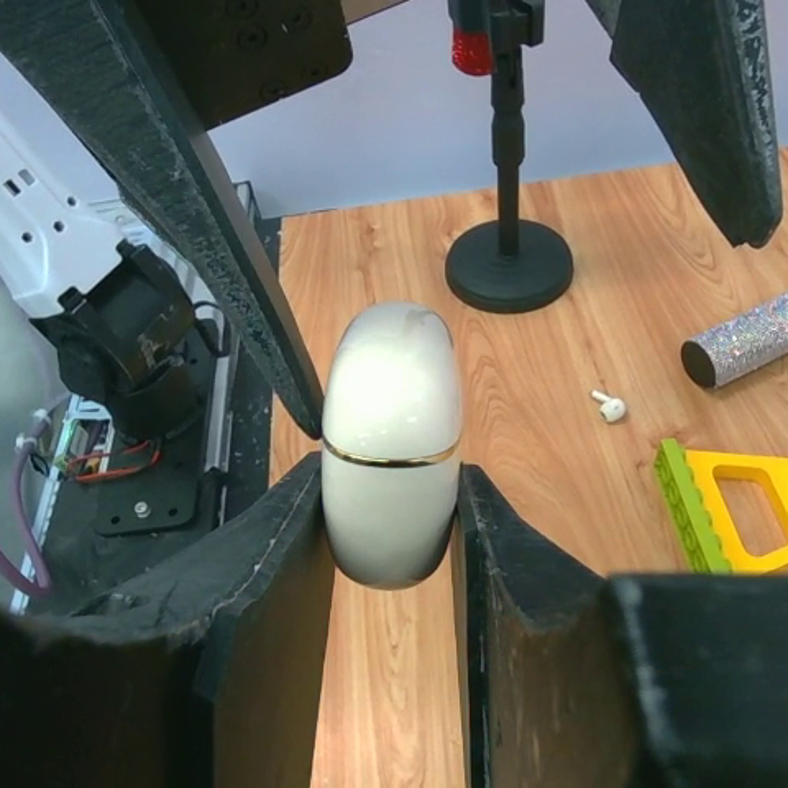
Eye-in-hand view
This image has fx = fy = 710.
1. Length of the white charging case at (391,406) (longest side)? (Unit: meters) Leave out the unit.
0.046
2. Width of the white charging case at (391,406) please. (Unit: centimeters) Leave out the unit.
2.0
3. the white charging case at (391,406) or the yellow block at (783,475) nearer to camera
white charging case
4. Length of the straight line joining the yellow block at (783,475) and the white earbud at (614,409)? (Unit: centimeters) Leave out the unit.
11.5
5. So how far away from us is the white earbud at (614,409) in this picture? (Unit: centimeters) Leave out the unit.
50.0
